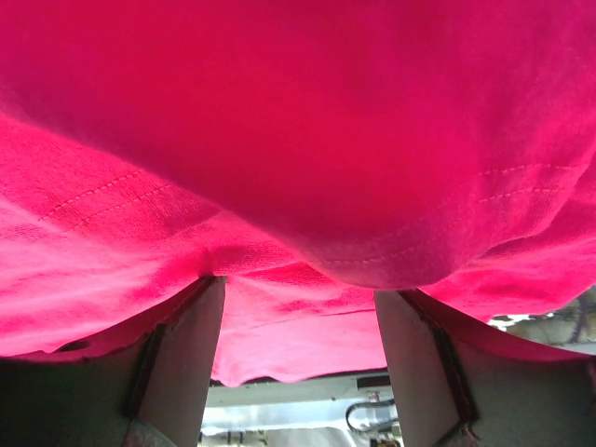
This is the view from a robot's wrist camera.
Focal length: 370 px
**What is the true 3D distance from the spot at x=158, y=140 to the stitched hem located at x=372, y=267? Measure in meters.**
0.061

**Tell which is farther away: the stitched hem located at x=372, y=267 or the spot at x=247, y=244.**
spot at x=247, y=244

**The spot at x=239, y=115 and the spot at x=446, y=16: distance? Measure in meters.**
0.042

**Let me know the depth of the spot at x=446, y=16. Measure in meters.**
0.062

**What's the range from the camera to the spot at x=158, y=140? Measure in meters.**
0.079

**which one closer to camera, the spot at x=142, y=253 or the spot at x=239, y=115?**
spot at x=239, y=115

**Please report the distance between the lens and the spot at x=200, y=413. Measure in meters.**
0.117

